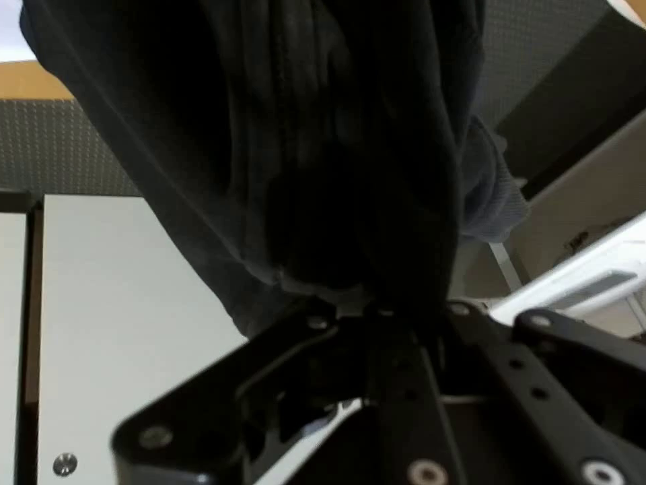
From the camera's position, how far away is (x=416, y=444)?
0.074m

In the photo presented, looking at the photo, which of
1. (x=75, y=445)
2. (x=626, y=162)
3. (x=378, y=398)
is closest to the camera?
(x=378, y=398)

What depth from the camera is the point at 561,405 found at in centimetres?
8.7

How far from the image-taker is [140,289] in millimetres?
1740

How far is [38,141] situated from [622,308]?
2315 mm

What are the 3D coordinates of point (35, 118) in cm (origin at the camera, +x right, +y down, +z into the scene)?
(-86.4, -37.1, 145.9)

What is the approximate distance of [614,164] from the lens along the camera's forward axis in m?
2.243

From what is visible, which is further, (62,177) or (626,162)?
(626,162)

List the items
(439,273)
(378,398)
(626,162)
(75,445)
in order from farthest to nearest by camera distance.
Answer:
1. (626,162)
2. (75,445)
3. (439,273)
4. (378,398)

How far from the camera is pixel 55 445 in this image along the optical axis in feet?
4.577

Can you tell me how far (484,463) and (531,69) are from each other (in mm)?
2053

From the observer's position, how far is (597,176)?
2.302m

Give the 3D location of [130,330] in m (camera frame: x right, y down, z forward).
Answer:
(-0.653, 0.298, 1.652)

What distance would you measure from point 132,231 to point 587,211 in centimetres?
196.7

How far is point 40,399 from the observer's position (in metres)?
1.441

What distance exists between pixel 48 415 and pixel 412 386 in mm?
1640

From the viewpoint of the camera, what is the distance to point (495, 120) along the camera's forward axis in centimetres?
209.3

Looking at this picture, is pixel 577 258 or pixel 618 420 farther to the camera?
pixel 577 258

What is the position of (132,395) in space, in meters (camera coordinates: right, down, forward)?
(-0.605, 0.483, 1.546)

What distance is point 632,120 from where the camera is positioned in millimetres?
2229

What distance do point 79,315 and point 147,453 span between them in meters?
1.727

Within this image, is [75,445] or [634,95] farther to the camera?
[634,95]

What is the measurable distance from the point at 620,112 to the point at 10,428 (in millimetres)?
2620
